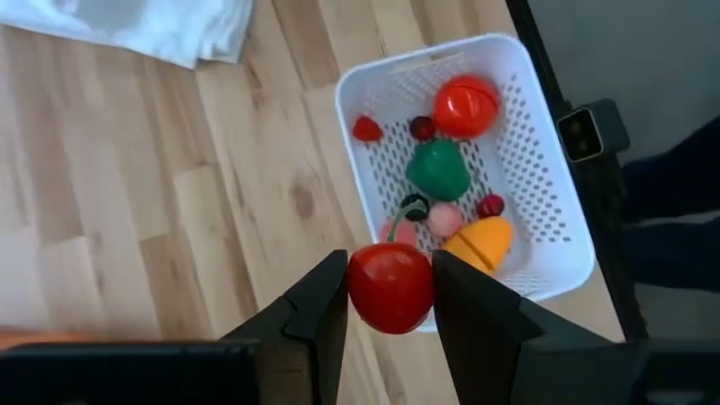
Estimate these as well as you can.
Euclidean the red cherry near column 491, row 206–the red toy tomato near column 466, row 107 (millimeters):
89
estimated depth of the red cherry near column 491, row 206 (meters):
0.32
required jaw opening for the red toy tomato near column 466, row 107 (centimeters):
5
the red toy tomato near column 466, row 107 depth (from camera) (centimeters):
30
